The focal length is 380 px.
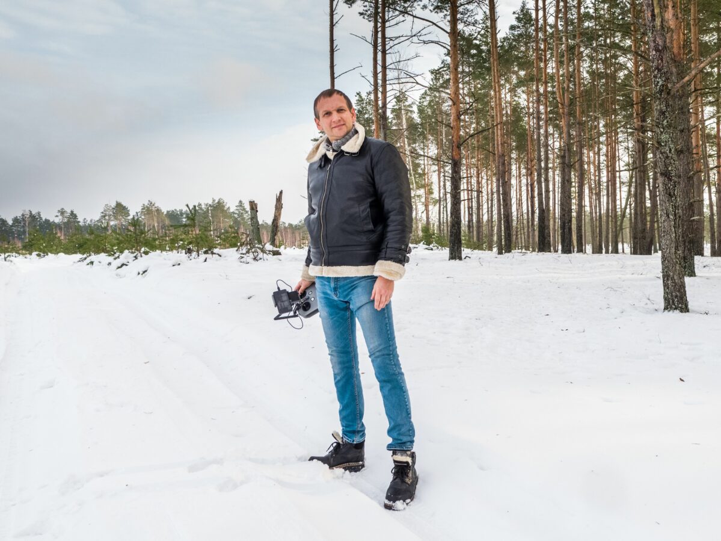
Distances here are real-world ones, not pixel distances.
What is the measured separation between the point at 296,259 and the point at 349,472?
10.7 m

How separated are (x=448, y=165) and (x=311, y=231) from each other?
32522mm

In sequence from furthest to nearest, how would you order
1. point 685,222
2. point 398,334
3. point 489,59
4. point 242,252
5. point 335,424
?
point 489,59, point 242,252, point 685,222, point 398,334, point 335,424

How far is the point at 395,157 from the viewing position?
6.94ft

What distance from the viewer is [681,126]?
813 centimetres

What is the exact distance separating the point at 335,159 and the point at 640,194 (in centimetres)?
1773

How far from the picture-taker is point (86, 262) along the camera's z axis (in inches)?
659

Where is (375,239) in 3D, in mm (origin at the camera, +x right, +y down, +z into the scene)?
(83, -168, 2100)

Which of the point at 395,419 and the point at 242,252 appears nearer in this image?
the point at 395,419

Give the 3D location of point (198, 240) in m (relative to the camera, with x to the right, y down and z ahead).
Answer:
(-5.07, -0.94, 11.96)

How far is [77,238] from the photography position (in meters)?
23.4

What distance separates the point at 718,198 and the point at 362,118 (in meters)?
20.5

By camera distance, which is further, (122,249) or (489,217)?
(489,217)

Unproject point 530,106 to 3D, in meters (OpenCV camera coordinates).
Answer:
(9.95, -9.59, 22.37)

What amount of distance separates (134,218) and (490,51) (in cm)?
1524

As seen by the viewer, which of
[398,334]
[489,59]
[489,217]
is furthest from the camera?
[489,217]

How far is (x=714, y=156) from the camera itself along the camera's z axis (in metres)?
11.1

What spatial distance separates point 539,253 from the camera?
14853 millimetres

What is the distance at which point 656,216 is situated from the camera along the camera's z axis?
19.8m

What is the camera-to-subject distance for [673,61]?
573 centimetres

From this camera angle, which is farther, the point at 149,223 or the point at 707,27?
the point at 149,223

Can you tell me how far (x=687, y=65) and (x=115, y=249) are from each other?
21.5 meters

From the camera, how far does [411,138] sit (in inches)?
1198
